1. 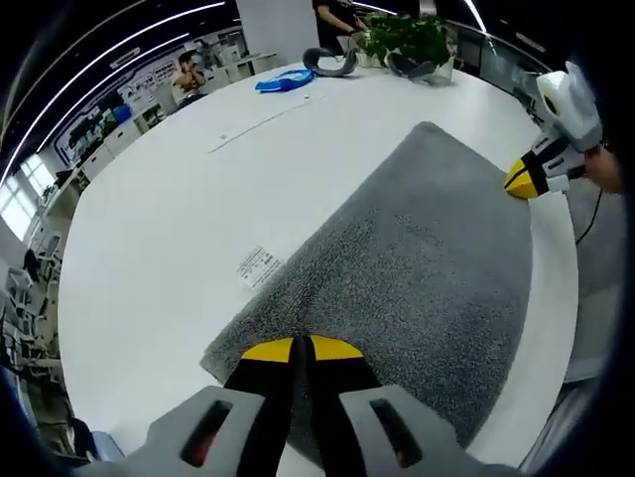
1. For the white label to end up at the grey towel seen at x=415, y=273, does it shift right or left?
right
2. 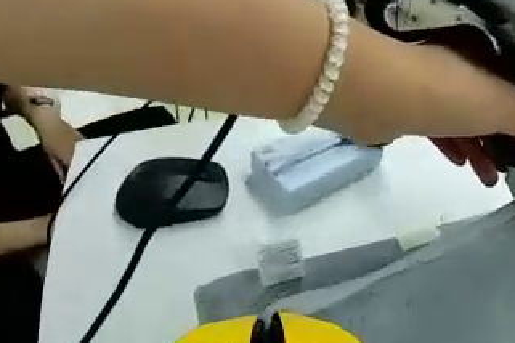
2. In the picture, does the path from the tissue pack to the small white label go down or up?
down
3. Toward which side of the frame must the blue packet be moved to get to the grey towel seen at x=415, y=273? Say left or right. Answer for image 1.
right
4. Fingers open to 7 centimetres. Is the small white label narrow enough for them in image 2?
yes
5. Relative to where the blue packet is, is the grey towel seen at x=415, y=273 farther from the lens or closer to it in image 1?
closer
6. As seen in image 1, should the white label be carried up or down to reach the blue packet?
up
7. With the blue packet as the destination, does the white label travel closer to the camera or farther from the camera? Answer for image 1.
farther
